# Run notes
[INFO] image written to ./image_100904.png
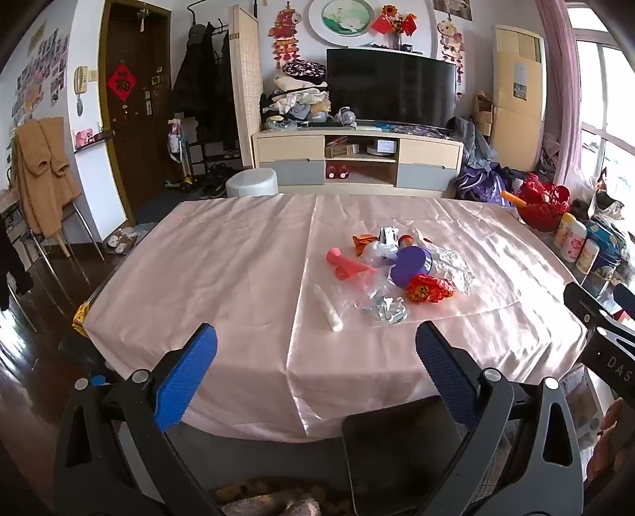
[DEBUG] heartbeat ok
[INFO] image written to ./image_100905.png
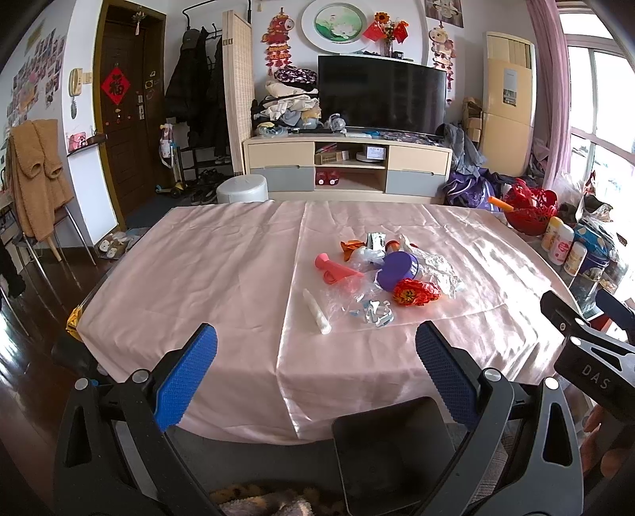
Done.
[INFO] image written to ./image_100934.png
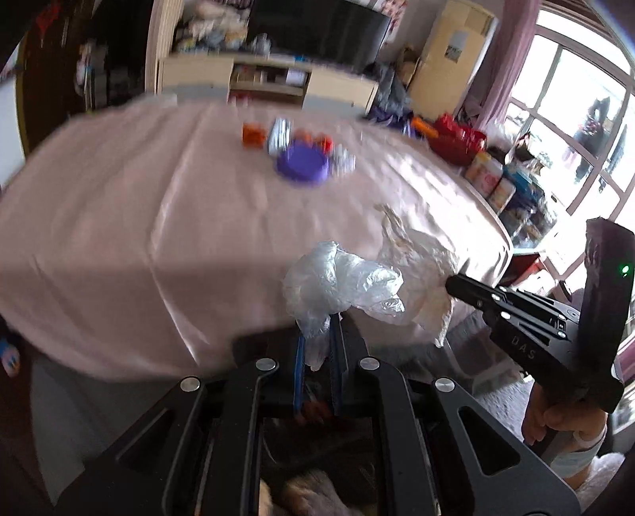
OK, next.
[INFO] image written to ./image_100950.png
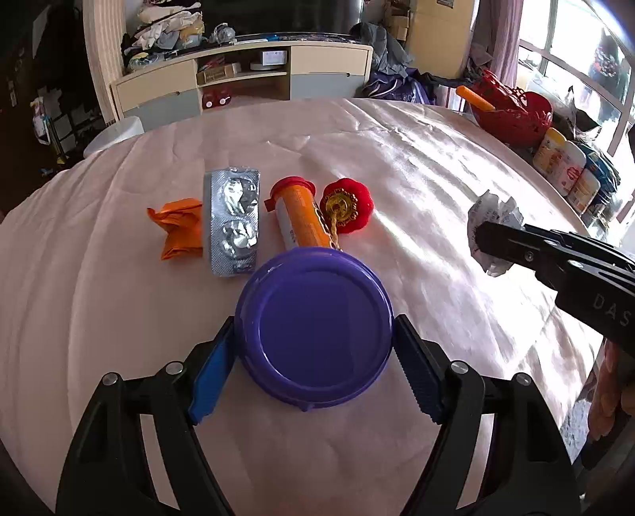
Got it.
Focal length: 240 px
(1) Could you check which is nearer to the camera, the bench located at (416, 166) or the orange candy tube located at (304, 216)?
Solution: the orange candy tube
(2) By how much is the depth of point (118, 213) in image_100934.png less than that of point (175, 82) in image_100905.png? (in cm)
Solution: 124 centimetres
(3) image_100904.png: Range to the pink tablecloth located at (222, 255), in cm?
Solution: around 45 centimetres
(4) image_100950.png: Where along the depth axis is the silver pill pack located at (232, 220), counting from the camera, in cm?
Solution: around 13 centimetres
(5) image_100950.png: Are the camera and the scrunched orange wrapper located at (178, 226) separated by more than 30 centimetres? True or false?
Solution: false
